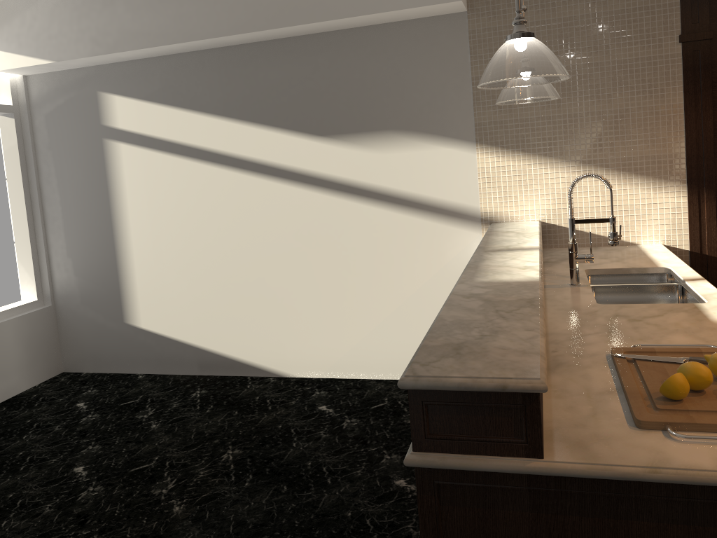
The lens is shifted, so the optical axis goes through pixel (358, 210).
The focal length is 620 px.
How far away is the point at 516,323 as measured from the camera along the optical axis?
174 centimetres

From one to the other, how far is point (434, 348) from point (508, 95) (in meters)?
1.79

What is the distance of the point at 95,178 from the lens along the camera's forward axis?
4.96 m

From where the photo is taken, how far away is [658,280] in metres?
3.20

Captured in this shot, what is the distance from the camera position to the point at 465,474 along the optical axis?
1412 mm

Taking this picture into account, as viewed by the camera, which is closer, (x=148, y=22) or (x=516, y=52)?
(x=516, y=52)

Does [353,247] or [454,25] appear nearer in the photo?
[454,25]

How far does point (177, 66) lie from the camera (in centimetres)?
465

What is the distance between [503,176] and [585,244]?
0.67 m

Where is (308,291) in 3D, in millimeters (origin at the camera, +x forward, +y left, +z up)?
(4544, 368, -597)

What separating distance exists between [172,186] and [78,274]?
1.17 metres

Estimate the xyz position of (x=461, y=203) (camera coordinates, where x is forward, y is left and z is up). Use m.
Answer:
(4.17, -0.70, 0.05)

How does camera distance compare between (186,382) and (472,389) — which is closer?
(472,389)

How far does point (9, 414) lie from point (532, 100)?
410 cm

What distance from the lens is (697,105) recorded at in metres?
3.71

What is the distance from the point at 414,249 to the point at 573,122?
133 centimetres

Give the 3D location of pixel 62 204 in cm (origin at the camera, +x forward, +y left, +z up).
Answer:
(507, 243, 5)

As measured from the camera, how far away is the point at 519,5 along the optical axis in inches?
84.0

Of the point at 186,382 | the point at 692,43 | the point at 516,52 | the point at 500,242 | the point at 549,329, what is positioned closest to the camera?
the point at 516,52

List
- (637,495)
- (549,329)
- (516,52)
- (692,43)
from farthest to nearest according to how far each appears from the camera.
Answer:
(692,43) → (549,329) → (516,52) → (637,495)

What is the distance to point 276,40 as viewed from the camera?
14.5 ft

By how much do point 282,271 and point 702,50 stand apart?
3.10 metres

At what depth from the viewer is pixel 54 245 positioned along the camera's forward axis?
5140 mm
